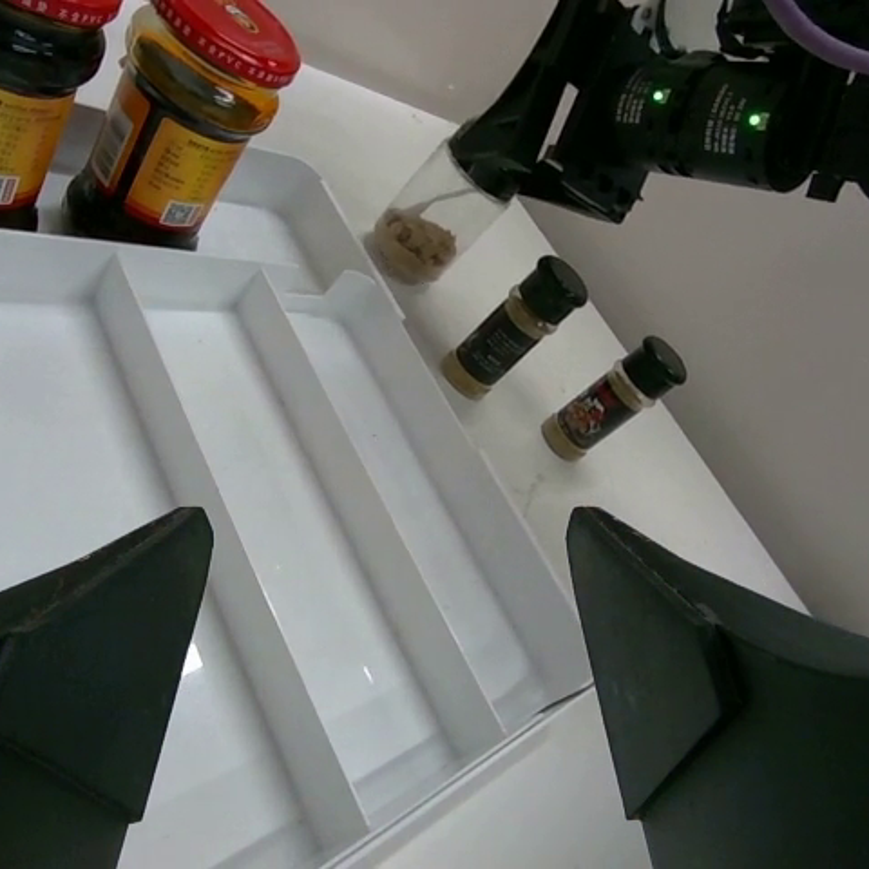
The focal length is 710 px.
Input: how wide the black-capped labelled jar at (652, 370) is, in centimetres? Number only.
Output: 3.6
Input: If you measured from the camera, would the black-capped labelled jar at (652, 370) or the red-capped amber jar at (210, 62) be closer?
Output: red-capped amber jar
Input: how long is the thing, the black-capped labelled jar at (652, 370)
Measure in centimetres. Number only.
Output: 10.9
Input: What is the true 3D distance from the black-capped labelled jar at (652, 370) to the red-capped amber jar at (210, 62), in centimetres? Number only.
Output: 33.0
